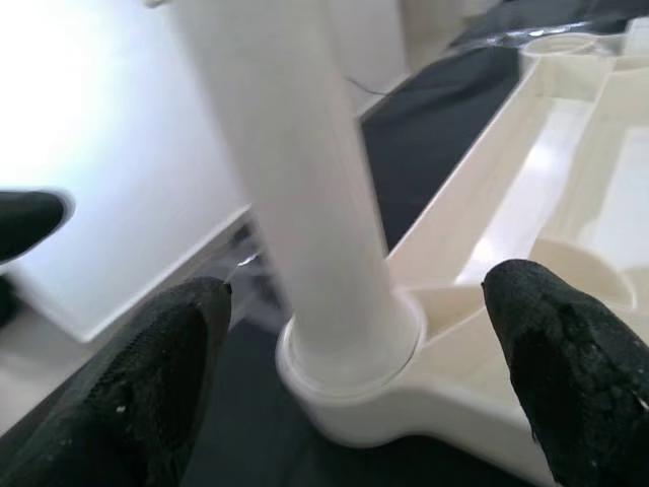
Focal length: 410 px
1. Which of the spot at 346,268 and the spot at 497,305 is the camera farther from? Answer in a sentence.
Comparing how far the spot at 346,268 and the spot at 497,305 are from the camera, the farther is the spot at 346,268.
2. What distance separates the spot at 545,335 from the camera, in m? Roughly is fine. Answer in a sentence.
The range from the camera to the spot at 545,335 is 0.08 metres.
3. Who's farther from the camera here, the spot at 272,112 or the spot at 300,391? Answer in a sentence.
Of the spot at 272,112 and the spot at 300,391, the more distant from the viewpoint is the spot at 300,391.
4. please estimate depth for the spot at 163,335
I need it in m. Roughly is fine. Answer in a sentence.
By my estimate, the spot at 163,335 is 0.07 metres from the camera.
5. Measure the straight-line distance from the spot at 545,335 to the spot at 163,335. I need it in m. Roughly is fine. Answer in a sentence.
Between the spot at 545,335 and the spot at 163,335, the distance is 0.07 metres.
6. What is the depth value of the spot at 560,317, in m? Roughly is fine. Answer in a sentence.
The distance from the camera to the spot at 560,317 is 0.07 metres.
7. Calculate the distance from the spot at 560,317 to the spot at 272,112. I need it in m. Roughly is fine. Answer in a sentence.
Taking depth into account, the spot at 560,317 and the spot at 272,112 are 0.10 metres apart.
